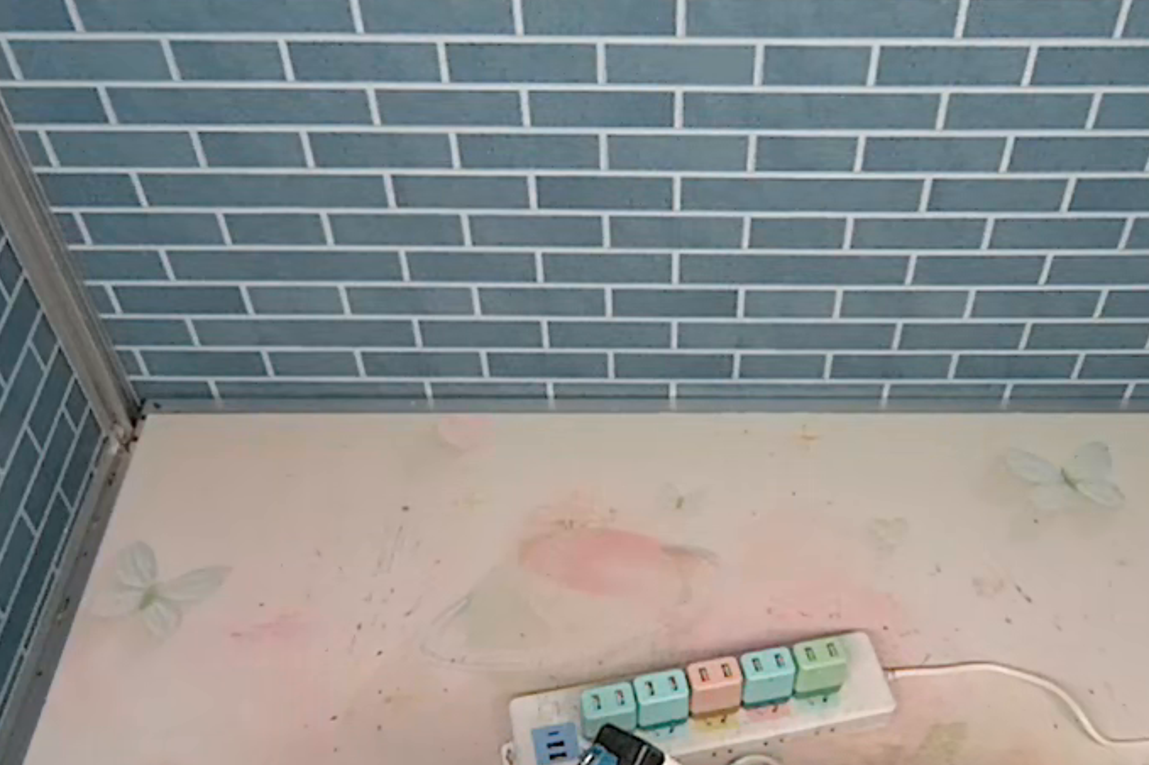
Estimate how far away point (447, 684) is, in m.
1.04
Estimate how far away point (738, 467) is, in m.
1.21
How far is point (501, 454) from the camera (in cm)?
120.7
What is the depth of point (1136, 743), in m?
1.00
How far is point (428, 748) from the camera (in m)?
1.00
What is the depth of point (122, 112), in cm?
101.9
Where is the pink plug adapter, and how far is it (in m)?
(714, 686), 0.950 m
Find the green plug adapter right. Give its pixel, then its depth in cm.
(819, 667), 96.6 cm
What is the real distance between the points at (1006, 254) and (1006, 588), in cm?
30.5
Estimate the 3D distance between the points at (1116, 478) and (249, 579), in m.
0.81
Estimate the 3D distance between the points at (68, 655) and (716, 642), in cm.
55.0
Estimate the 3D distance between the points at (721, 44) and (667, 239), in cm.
19.4
